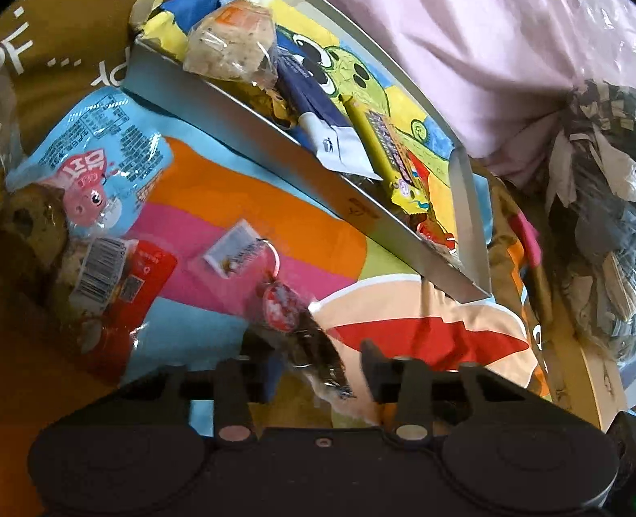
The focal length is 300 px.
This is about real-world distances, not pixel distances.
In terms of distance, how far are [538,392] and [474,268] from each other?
0.184 metres

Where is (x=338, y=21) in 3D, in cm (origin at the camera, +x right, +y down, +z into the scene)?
(2.2, -27.8, 27.4)

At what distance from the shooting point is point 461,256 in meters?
0.316

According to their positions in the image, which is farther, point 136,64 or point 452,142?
point 452,142

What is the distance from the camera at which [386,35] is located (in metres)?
0.308

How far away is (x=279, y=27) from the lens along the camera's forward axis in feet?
0.765

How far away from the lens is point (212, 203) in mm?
141

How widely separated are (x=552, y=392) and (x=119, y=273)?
61.6 cm

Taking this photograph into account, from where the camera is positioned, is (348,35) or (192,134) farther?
(348,35)

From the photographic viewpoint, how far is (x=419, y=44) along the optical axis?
33.6cm

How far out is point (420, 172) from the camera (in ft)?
1.030

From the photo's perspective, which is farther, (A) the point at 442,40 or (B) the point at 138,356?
(A) the point at 442,40

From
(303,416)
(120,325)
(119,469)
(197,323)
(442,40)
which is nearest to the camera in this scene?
(119,469)

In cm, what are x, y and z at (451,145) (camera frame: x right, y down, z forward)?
(19.4, -16.8, 39.2)

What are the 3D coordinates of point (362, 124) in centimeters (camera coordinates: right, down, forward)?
(3.1, -9.6, 19.9)

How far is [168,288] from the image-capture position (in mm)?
120

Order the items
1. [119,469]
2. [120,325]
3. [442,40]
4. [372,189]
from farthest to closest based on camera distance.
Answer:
[442,40]
[372,189]
[120,325]
[119,469]

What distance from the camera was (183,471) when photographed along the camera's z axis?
0.143ft

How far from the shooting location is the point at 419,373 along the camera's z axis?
8.7cm

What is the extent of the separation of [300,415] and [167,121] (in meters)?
0.177

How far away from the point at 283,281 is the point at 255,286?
1.9 centimetres

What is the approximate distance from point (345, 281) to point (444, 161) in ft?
0.937

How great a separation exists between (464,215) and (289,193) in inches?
10.05
